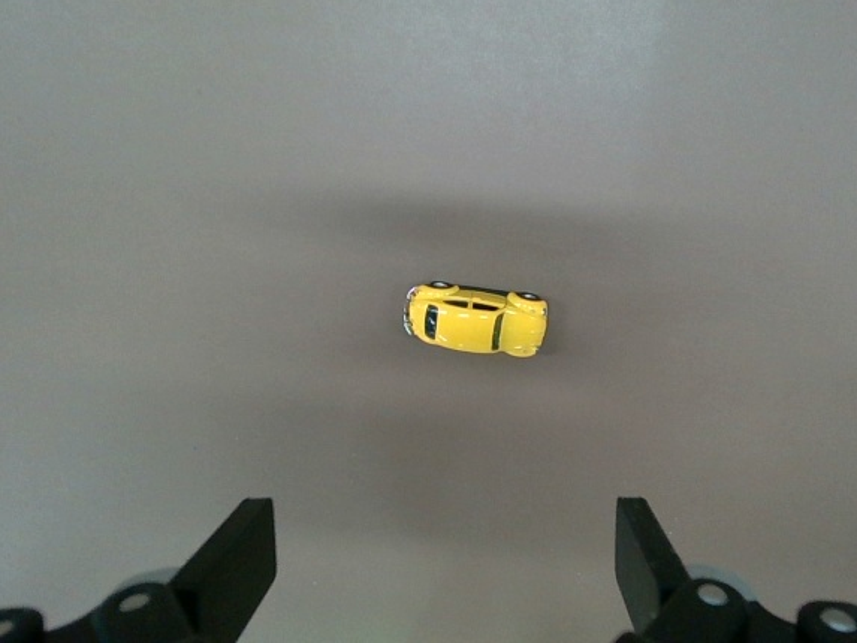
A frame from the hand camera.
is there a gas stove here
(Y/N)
N
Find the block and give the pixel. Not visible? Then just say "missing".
missing
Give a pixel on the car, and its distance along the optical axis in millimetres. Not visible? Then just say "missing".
<474, 317>, 421 millimeters
